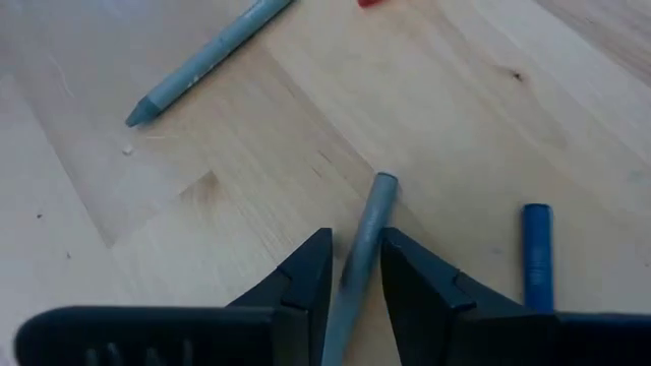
| horizontal and vertical fingertip correction for the blue stick @ <536, 212> (m) | 0.052 right and 0.015 up |
| the grey stick @ <360, 260> distance from viewpoint (m) | 0.101 |
